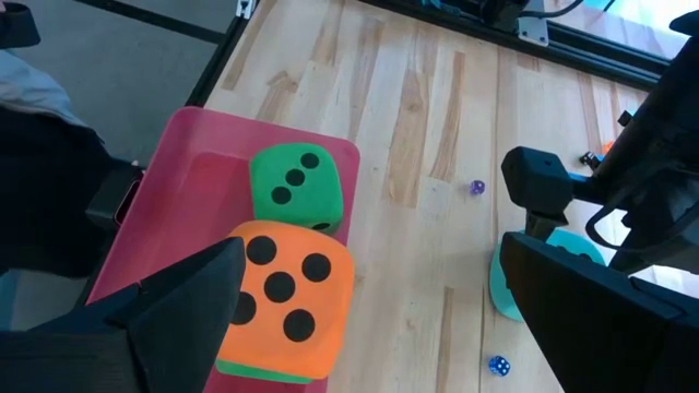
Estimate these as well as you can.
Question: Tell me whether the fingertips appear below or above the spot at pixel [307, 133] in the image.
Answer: Below.

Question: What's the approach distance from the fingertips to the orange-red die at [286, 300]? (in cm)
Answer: 6.5

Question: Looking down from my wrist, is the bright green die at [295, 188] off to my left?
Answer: Yes.

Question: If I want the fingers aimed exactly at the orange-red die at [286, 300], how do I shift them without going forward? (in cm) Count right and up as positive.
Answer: -4.4, -6.6

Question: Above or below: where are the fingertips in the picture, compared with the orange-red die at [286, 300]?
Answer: Above.

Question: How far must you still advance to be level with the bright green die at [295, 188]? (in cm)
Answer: 19.6

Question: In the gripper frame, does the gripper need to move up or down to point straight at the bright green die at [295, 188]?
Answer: down

